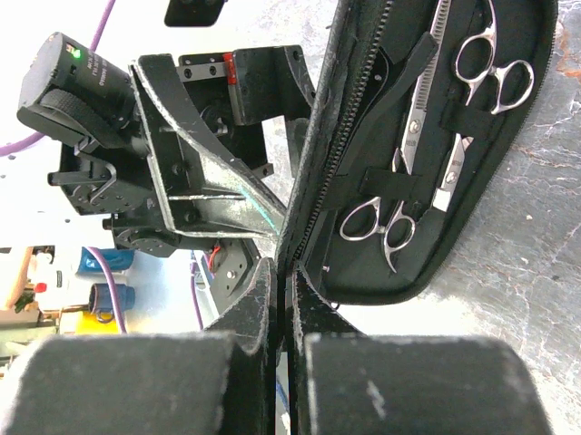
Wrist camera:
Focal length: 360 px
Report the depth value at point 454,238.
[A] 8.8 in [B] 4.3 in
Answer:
A
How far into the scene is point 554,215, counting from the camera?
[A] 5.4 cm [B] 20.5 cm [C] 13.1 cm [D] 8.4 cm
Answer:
B
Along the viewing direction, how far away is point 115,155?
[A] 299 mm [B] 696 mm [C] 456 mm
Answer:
A
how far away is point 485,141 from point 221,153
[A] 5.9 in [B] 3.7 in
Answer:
A
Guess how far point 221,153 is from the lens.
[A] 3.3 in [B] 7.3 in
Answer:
B
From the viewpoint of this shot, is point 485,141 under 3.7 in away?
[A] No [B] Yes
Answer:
A
